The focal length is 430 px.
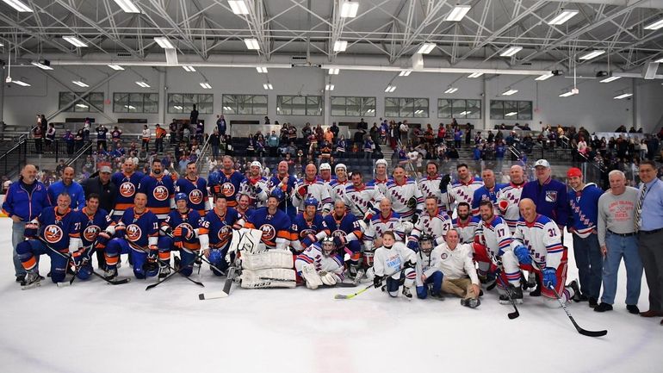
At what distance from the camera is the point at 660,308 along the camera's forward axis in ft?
15.3

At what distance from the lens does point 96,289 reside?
18.8 ft

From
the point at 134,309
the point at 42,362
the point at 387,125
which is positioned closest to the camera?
the point at 42,362

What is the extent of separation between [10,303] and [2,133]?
23.1 m

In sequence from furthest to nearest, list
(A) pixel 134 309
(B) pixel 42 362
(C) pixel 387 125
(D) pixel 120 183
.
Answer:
(C) pixel 387 125
(D) pixel 120 183
(A) pixel 134 309
(B) pixel 42 362

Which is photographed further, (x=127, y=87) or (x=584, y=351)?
(x=127, y=87)

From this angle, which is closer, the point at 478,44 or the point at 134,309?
the point at 134,309

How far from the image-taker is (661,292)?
464 cm

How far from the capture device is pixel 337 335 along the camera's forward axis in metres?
4.11

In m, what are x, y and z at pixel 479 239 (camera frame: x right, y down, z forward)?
(2.01, 0.72, 5.81)

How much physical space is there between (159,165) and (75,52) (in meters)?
18.5

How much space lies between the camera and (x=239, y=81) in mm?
26344

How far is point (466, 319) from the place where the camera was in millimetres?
4645

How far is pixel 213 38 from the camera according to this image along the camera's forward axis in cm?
2303

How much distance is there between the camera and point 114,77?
85.0ft

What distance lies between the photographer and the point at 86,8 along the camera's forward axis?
62.0 feet

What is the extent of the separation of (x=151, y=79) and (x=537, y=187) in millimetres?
25319

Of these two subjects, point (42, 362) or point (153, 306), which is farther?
point (153, 306)

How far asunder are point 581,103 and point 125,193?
94.7 ft

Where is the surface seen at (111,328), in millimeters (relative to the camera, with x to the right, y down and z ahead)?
(-2181, 1409, 4230)

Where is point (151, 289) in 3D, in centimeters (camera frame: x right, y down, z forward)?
(-243, 138, 576)

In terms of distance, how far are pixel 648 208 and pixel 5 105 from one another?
3191 cm

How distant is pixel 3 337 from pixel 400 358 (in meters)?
3.67
